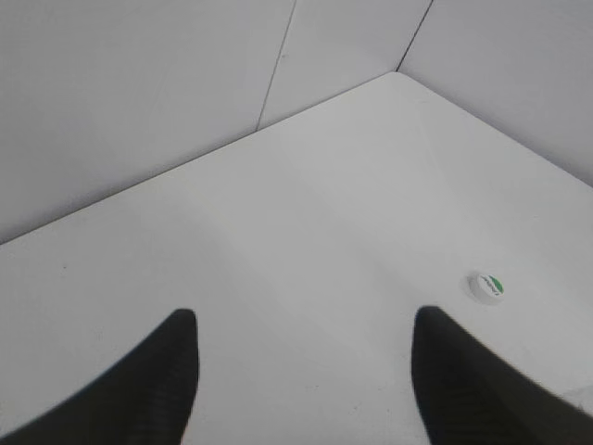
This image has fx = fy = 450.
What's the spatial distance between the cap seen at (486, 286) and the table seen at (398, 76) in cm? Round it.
49

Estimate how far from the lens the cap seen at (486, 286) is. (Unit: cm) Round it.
45

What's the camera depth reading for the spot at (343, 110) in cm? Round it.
67

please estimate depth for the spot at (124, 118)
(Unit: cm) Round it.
37

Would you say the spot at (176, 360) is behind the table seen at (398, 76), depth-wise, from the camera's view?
no

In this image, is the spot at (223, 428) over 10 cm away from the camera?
yes

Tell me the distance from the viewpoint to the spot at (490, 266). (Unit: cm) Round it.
50

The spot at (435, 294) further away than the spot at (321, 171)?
no

